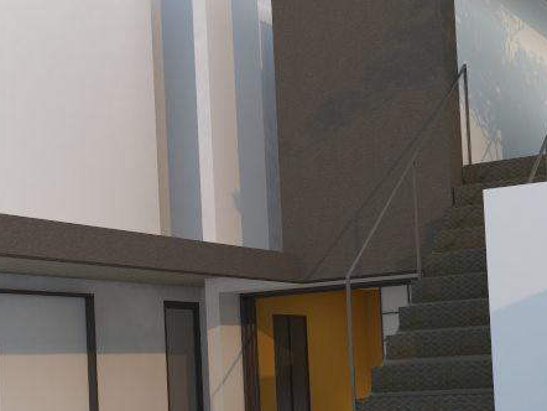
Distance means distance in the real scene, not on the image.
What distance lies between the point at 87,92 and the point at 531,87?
180 inches

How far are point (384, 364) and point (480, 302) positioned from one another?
853 mm

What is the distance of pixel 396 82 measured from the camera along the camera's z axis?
991cm

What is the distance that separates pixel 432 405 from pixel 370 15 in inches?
165

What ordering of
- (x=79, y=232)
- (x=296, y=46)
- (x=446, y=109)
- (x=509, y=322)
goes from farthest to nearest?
(x=296, y=46) → (x=446, y=109) → (x=79, y=232) → (x=509, y=322)

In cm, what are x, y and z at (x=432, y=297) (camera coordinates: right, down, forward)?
(124, 71, 844)

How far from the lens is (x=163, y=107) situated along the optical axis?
12.8 metres

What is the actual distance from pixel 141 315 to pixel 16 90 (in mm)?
2538

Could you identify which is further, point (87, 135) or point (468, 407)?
point (87, 135)

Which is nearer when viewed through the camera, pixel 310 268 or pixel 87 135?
pixel 310 268

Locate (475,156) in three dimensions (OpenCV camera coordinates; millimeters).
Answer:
(1869, -459, 10091)

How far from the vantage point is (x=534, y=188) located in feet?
22.5

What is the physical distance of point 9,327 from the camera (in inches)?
387

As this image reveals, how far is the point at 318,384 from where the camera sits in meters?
12.5

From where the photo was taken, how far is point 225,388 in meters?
11.0

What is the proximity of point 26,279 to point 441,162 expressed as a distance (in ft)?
12.6

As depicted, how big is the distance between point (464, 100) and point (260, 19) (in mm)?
4618

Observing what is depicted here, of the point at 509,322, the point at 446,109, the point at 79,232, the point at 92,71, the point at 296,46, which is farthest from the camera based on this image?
the point at 92,71

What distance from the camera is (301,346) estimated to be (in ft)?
40.5

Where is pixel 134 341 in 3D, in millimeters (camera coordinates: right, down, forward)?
(-1402, 1375, 11204)

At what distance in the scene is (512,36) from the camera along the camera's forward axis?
11315 mm

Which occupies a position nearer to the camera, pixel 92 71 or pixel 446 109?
pixel 446 109

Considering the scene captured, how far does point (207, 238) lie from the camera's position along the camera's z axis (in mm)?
11256
